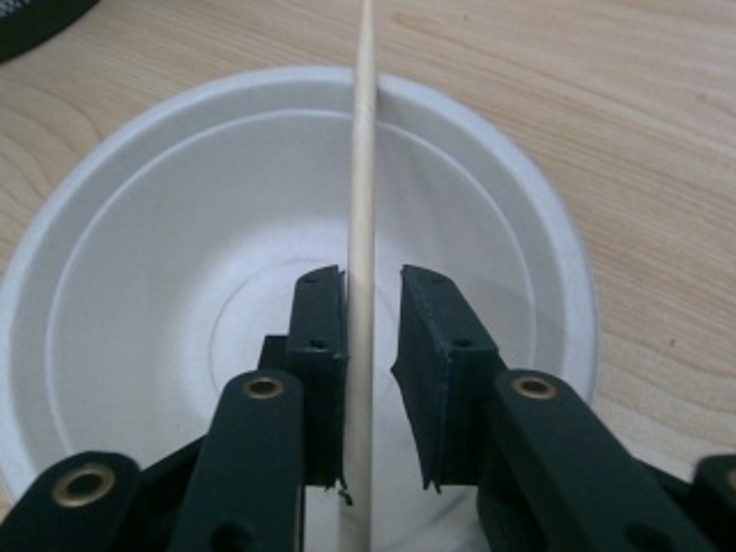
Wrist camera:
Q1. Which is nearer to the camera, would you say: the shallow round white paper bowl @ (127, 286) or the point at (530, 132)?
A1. shallow round white paper bowl @ (127, 286)

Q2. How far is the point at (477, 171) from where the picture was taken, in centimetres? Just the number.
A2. 13.1

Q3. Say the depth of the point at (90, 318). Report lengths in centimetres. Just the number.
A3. 12.8

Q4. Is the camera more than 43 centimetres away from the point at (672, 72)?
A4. Nope.

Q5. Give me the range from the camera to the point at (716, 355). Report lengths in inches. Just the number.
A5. 5.9

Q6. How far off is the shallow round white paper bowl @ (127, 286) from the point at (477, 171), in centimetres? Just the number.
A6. 10.2

